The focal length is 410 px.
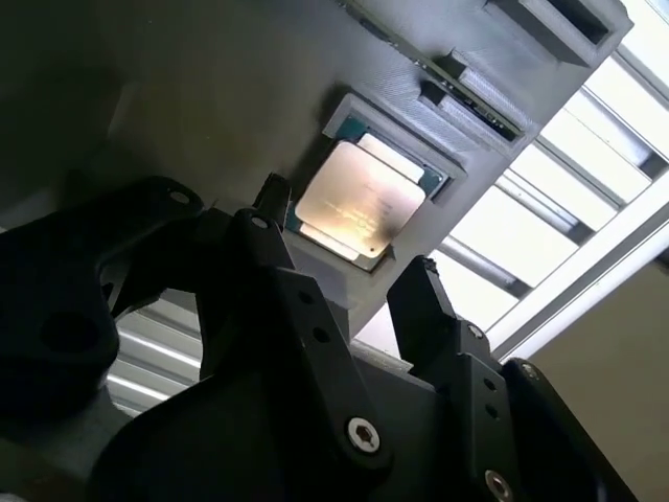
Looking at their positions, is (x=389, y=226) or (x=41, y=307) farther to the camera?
(x=389, y=226)

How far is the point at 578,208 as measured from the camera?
19.1cm

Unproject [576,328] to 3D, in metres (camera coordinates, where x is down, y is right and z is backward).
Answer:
(0.055, 0.168, -0.285)

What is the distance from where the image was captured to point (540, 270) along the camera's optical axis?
0.686 feet

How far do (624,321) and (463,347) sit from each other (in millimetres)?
252

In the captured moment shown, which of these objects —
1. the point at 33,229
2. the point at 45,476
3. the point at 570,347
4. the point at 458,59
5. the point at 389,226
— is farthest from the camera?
the point at 570,347

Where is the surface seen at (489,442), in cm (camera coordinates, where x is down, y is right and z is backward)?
(3.5, 2.9, -7.5)

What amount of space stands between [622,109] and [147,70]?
18.7 centimetres

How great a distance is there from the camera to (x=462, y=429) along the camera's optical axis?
0.253 ft

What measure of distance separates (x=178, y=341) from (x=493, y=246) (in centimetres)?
17.6

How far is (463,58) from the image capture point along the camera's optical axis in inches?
5.85

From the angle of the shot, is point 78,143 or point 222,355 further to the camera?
point 78,143

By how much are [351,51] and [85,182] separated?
0.12 m

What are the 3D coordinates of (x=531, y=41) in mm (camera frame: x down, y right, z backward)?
(-73, 69, -143)

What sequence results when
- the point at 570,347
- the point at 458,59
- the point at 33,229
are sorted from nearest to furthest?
the point at 33,229, the point at 458,59, the point at 570,347

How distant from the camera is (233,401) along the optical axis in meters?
0.07

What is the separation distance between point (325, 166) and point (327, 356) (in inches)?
3.78

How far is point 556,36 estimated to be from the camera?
12.6cm

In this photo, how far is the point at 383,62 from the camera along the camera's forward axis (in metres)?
0.15

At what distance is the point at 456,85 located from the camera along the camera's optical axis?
0.418ft

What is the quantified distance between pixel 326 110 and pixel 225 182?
5.2 centimetres

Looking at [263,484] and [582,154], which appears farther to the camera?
[582,154]

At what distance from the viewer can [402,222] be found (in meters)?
0.17
